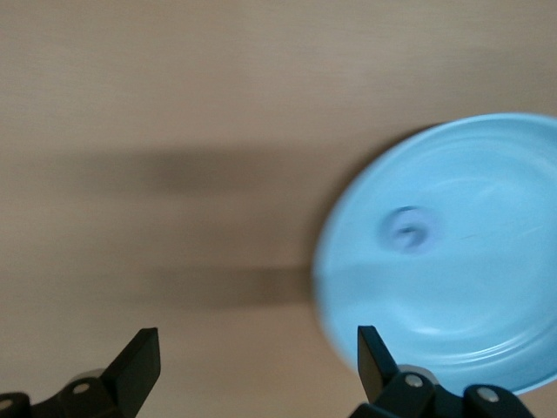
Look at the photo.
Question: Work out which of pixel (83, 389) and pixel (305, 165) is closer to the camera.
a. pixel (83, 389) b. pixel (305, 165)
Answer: a

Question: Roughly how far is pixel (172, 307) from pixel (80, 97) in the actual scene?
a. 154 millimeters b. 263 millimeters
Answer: a

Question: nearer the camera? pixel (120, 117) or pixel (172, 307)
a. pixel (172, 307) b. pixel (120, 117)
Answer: b

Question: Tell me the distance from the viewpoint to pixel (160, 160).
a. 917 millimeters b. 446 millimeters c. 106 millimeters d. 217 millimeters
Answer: d

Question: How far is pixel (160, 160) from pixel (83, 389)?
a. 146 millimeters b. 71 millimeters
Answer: a

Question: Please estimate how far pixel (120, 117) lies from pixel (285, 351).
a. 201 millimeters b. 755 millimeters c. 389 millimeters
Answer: a

